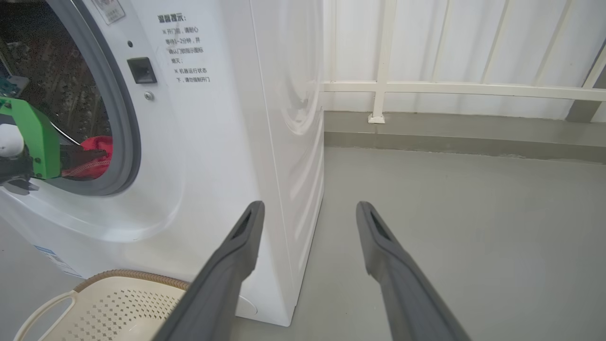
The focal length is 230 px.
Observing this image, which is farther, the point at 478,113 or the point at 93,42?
the point at 478,113

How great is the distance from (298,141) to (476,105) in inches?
44.14

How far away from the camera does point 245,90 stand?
0.188 meters

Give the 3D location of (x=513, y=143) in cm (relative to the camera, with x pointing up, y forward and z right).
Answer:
(18.1, 89.0, 84.2)

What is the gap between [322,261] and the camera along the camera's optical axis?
0.581 m

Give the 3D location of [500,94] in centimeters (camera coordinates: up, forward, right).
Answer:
(38.9, 91.8, 81.6)

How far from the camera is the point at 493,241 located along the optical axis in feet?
1.956

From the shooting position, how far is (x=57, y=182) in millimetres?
340

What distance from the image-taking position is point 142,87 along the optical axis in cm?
21.2

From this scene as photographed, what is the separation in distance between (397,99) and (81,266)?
129.2 centimetres

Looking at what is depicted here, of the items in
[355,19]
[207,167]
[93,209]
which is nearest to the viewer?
[207,167]

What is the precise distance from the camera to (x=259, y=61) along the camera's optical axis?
0.203 meters

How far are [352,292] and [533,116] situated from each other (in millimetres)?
1239

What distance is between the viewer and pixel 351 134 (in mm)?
1025

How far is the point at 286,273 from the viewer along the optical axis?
37.0 centimetres

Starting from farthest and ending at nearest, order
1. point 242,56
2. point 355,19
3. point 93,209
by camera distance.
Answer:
point 355,19
point 93,209
point 242,56

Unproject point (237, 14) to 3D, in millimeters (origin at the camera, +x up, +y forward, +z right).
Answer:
(125, 163, -46)

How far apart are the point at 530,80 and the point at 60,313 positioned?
158.8cm

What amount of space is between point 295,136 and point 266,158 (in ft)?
0.382

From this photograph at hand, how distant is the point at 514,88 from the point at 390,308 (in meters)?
1.251

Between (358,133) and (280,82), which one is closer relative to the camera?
(280,82)

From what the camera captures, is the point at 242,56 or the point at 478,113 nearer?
the point at 242,56

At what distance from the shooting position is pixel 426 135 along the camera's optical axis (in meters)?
0.958
